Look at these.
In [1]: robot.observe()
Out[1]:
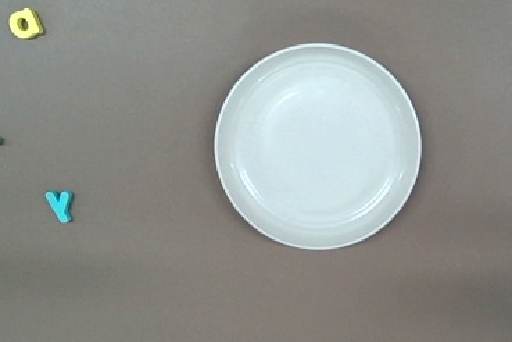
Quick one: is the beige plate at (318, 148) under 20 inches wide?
Yes
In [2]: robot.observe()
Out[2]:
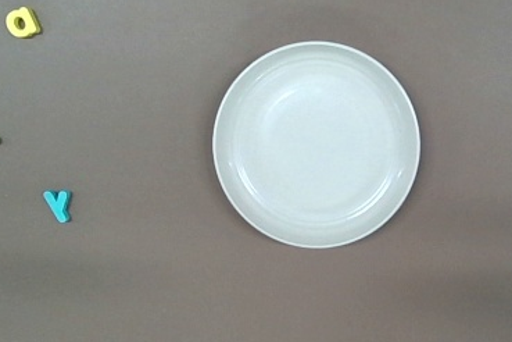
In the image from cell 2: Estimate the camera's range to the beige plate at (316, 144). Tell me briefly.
21.0 inches or so.
